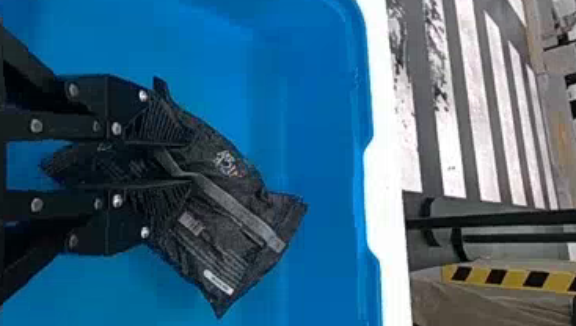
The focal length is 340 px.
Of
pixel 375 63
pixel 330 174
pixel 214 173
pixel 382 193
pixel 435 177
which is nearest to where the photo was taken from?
pixel 214 173

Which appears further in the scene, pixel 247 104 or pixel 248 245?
pixel 247 104

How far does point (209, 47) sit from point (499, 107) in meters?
3.763

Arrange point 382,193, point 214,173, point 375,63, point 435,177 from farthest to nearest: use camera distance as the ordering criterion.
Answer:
point 435,177
point 375,63
point 382,193
point 214,173

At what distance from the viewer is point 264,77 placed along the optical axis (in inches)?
11.08

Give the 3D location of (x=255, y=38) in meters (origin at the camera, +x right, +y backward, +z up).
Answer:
(-0.027, -0.283, 0.104)

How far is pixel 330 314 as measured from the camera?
0.243 metres

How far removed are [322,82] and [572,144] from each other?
605.6 centimetres

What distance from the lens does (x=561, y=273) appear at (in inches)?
64.43

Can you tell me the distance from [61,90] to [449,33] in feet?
10.254

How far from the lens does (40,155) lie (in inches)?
6.63

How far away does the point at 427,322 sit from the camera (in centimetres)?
114.0

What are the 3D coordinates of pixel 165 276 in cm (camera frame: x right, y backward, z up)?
(-7.4, -20.4, -6.8)

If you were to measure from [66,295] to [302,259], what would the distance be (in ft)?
0.501

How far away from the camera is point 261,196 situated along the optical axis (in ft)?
0.668

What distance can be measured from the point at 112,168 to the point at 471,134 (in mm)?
2966

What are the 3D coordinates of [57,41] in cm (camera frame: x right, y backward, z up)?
(-12.7, -18.6, 6.7)

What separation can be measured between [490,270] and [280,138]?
80.21 inches

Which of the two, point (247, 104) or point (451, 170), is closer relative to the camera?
point (247, 104)

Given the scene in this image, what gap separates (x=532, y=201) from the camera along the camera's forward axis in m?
3.533

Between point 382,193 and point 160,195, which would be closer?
point 160,195

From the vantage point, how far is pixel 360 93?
0.834 ft

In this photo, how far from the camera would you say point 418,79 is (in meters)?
2.212
